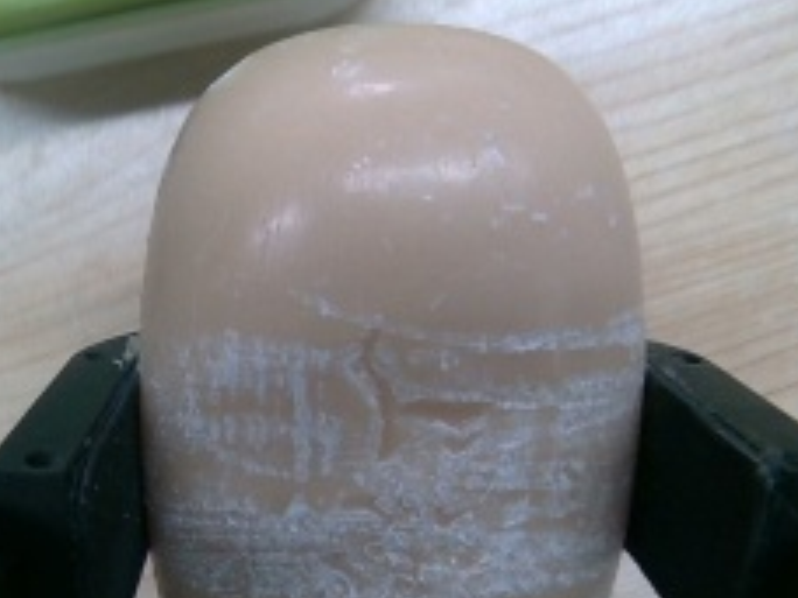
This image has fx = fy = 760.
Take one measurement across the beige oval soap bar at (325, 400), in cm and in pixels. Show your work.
Physical span: about 5.1 cm
Edge pixels: (141, 400), (638, 400)
Apparent span = 638 - 141 = 497 px
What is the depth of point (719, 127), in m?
0.152
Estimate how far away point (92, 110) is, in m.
0.148
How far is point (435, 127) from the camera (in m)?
0.071
